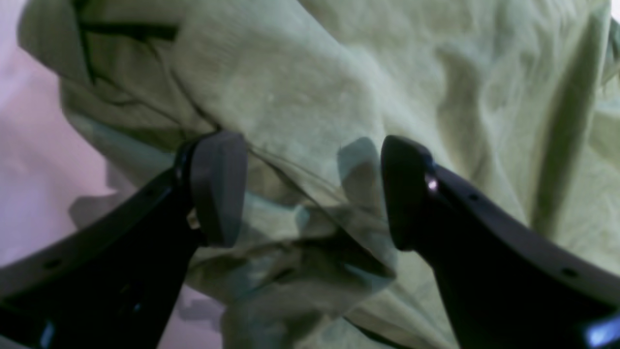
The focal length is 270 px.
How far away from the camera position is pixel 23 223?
0.421ft

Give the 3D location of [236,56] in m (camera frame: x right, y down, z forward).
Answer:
(-0.028, -0.044, 0.098)

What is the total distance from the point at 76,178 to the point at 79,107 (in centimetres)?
3.6

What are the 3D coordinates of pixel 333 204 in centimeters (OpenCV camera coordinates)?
(1.1, 1.4, 12.1)

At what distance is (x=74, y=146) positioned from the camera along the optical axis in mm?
128

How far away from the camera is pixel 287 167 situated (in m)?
0.11

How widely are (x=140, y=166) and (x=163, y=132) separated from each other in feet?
0.06

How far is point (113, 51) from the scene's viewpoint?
0.360 ft

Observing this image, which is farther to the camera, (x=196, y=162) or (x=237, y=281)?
(x=237, y=281)

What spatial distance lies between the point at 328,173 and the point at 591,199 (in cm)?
25.0

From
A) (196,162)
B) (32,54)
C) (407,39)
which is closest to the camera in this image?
(196,162)

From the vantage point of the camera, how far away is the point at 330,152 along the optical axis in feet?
0.38

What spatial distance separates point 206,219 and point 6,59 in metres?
0.13

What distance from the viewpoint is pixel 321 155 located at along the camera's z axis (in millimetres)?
116

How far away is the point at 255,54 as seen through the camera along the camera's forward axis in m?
0.10

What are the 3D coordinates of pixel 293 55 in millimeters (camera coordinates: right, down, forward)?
(-6, -46, 102)

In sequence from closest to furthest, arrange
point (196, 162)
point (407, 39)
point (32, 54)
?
point (196, 162), point (32, 54), point (407, 39)

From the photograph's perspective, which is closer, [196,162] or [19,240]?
[196,162]

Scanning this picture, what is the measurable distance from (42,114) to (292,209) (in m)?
0.13

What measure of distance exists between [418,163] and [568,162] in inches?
7.44

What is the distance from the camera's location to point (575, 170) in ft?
0.62

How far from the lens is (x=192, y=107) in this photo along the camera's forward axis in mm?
114

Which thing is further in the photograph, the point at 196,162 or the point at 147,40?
the point at 147,40
